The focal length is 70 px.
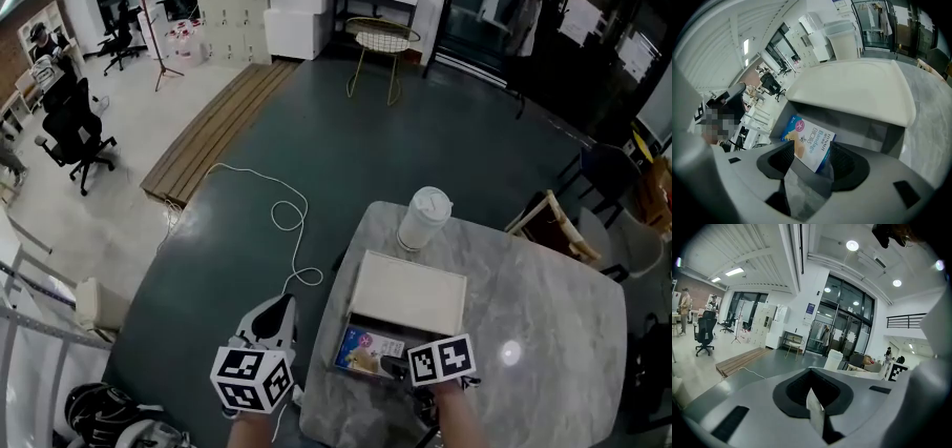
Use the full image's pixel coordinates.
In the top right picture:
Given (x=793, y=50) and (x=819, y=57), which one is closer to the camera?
(x=819, y=57)

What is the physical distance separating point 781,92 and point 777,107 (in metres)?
0.758

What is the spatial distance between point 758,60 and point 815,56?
513.0cm

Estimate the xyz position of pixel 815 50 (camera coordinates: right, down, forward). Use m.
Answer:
(0.105, -1.974, 1.720)

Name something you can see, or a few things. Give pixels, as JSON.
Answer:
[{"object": "white lidded cylinder", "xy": [844, 37]}, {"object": "grey container", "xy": [860, 126]}, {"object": "cream lid", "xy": [855, 92]}]

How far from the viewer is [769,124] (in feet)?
4.562

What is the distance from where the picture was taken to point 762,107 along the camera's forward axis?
3.291 metres

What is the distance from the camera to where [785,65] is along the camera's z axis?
141.12 inches

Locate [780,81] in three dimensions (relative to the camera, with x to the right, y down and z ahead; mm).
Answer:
(-2049, -1896, 3841)

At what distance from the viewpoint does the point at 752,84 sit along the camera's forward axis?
4.025 meters

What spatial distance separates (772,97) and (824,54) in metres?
3.122

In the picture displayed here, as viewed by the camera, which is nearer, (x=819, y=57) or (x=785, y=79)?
(x=819, y=57)

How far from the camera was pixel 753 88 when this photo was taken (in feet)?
9.342

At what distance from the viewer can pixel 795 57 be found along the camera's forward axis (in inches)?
125.50

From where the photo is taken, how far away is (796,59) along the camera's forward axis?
326.8 centimetres

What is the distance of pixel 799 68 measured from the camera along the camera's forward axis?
2.933 m

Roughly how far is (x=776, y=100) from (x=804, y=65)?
6.633ft

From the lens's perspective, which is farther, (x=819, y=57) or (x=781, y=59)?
(x=781, y=59)
